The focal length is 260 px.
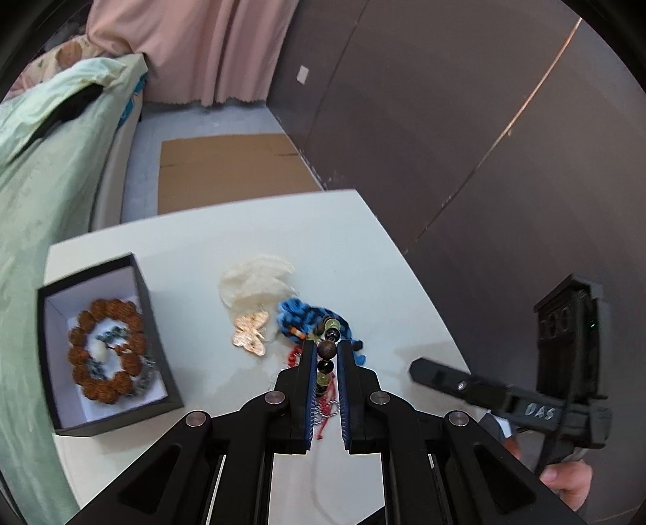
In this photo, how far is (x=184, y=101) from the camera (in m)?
1.158

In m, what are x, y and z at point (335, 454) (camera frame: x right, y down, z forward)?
(0.010, 0.157, 0.168)

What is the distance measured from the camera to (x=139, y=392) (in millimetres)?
140

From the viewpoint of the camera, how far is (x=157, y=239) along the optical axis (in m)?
0.231

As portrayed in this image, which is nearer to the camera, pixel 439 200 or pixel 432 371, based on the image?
pixel 432 371

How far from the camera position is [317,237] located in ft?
0.984

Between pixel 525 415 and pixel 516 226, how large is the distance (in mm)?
510

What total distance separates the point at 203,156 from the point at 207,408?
1.118 m

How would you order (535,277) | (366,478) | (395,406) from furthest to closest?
(535,277) → (366,478) → (395,406)

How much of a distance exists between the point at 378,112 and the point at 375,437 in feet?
2.893

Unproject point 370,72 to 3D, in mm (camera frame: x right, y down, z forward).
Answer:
(162, -664, 701)

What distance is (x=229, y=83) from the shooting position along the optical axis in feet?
3.857

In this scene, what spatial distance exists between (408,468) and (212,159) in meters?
1.200

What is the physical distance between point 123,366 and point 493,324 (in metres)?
0.703

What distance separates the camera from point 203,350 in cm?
18.9

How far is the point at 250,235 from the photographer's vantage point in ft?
0.895

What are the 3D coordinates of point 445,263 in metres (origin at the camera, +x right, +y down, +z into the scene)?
(0.332, -0.002, 0.641)

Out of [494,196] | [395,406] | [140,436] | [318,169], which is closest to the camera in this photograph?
[395,406]

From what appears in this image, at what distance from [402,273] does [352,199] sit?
0.430ft

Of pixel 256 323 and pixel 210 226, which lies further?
pixel 210 226

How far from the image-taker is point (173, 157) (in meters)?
0.944

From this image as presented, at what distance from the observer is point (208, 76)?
104.3cm

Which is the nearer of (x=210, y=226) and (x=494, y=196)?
(x=210, y=226)
